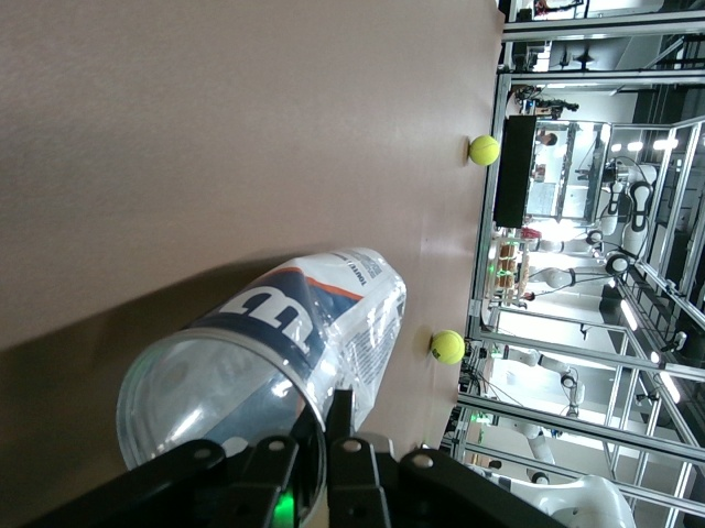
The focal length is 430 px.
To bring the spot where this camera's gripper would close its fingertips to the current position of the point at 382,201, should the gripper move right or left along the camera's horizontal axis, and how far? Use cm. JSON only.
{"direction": "right", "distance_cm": 3.9}

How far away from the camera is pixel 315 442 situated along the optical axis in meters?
0.132

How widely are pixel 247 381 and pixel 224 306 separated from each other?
0.040 meters

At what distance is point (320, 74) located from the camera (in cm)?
28.8

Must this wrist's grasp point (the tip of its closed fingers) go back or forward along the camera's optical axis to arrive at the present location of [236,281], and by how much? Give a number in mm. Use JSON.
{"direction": "forward", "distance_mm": 68}

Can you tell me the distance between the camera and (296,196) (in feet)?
0.921

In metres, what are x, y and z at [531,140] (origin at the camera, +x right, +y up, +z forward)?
(0.756, 0.555, 1.830)

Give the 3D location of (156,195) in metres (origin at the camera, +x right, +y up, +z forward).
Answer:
(-0.081, 0.030, 0.174)

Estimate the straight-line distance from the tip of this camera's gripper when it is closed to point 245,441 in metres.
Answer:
0.039

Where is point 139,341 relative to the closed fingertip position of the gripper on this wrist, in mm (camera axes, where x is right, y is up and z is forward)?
(-79, 32, 11)

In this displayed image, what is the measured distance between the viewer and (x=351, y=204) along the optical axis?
372 mm

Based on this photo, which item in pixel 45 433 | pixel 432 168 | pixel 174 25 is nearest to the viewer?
pixel 45 433

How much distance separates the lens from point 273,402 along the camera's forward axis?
0.186 meters

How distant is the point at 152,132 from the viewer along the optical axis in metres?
0.168

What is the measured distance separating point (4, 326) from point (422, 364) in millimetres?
718

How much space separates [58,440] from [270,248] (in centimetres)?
14.3

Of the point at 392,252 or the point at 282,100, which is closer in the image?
the point at 282,100

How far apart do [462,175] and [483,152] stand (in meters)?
0.089

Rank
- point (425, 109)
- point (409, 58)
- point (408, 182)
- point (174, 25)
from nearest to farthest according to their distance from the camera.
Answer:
point (174, 25) < point (409, 58) < point (408, 182) < point (425, 109)

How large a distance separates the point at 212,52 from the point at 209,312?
4.71 inches

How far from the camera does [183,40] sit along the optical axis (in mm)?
176

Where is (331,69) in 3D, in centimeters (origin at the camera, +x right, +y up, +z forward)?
(-1.8, 14.2, 30.3)

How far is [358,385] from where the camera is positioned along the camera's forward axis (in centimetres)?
18.4

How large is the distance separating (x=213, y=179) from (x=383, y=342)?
0.118 m

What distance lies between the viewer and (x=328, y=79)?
301mm

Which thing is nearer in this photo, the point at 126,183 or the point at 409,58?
the point at 126,183

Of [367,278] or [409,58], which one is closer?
[367,278]
